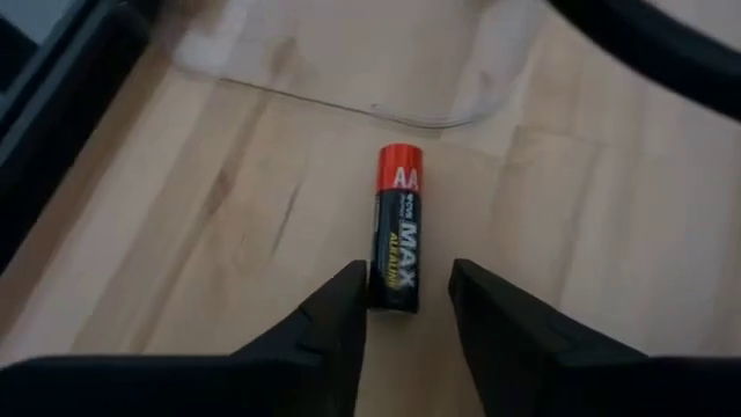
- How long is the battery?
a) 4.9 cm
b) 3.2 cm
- a)
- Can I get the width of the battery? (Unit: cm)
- 1.3 cm
